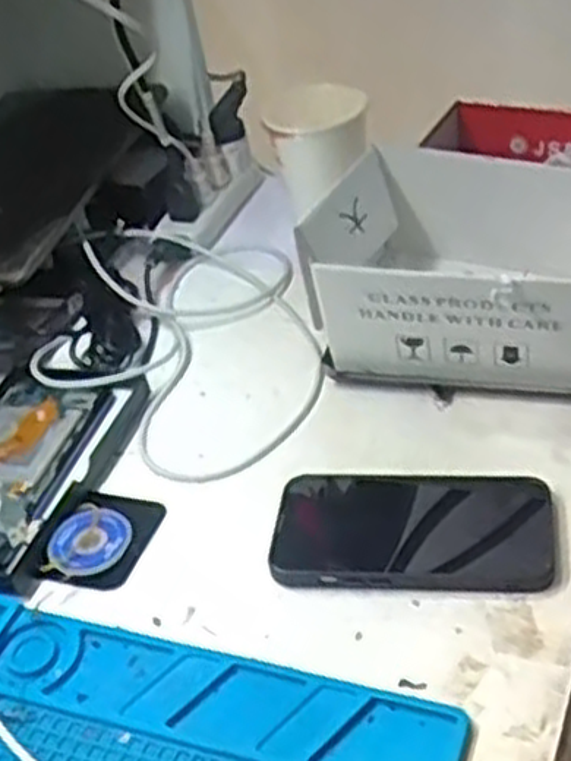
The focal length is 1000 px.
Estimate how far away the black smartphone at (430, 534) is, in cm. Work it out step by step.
Edge pixels: (274, 530), (557, 534)
True size across the line of sight ≈ 15.4 cm
Apparent size = √((557 − 274)² + (534 − 530)²) = 283 px
Distance = focal length × true size / apparent size = 1000 × 15.4 / 283 = 54.4 cm
